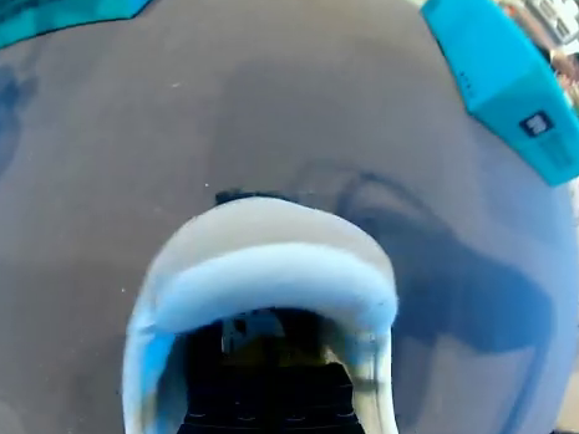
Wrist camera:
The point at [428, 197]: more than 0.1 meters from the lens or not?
Yes
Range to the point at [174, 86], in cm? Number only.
16.6
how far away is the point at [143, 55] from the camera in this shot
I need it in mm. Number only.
166
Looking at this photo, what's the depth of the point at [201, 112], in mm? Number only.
166
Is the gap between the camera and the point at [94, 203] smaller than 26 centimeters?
Yes
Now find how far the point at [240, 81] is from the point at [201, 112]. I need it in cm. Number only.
4.3
